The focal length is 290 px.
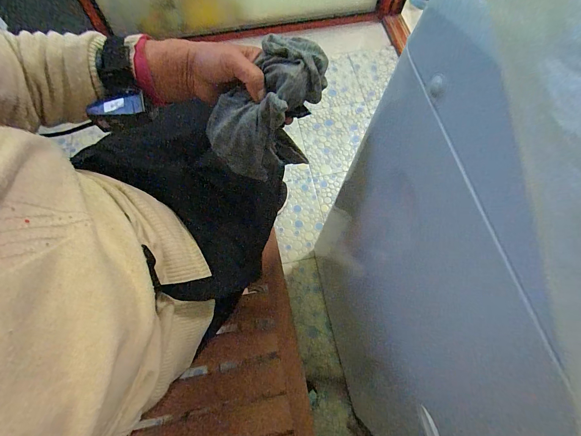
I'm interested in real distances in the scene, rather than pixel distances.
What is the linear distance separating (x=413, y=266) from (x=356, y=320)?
23.7 cm

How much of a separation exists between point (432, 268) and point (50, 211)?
849 millimetres

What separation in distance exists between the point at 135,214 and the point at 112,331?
142mm

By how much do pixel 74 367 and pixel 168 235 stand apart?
182 mm

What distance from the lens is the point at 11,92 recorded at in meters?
0.279

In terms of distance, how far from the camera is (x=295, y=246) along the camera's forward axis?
1023mm

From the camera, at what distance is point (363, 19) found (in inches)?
53.82

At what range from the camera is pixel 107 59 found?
309mm

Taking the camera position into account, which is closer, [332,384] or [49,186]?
[49,186]

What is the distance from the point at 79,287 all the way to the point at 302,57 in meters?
0.288

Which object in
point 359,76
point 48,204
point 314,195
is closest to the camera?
point 48,204

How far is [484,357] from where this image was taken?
0.705 metres

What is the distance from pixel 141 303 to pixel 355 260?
0.779 metres

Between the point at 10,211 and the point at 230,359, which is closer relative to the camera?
the point at 10,211

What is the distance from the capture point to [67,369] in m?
0.183

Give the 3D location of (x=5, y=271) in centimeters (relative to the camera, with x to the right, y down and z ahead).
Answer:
(-17.5, 3.3, 17.1)

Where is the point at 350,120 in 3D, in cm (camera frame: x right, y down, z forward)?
(24.6, -39.7, 118.1)

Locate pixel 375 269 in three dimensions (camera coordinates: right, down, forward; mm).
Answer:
(263, 160, 913)

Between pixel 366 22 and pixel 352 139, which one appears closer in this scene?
pixel 352 139

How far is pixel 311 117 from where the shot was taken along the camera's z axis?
3.925 ft

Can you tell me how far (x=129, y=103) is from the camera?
0.313 metres

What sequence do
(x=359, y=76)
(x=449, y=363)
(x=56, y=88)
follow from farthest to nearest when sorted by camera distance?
(x=359, y=76) → (x=449, y=363) → (x=56, y=88)

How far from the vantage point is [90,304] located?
0.209 metres
